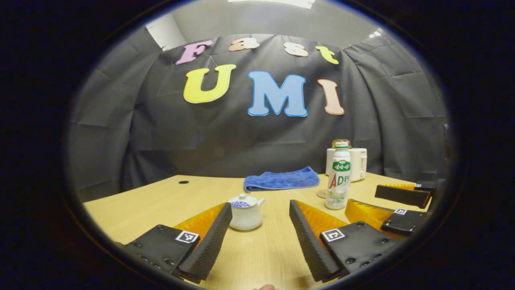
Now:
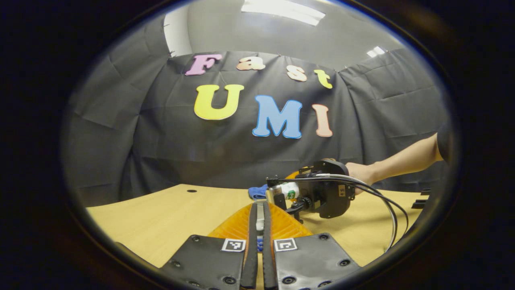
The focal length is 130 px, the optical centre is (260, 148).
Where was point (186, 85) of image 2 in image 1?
[176, 73]
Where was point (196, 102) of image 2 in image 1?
[185, 88]
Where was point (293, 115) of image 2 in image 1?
[296, 90]
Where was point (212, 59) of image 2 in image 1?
[202, 46]
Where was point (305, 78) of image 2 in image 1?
[306, 53]
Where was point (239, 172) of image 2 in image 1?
[236, 159]
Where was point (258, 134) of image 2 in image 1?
[255, 114]
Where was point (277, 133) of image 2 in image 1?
[277, 112]
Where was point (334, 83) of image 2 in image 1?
[340, 60]
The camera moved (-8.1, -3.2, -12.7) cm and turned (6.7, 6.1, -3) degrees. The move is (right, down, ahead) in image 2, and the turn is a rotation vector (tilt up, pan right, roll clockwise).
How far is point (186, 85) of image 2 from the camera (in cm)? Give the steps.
Same point in image 1: (176, 73)
Lens distortion: too large to triangulate
Depth: about 78.9 cm
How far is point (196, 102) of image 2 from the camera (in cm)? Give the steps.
Same point in image 1: (185, 88)
Lens distortion: too large to triangulate
Depth: about 79.3 cm
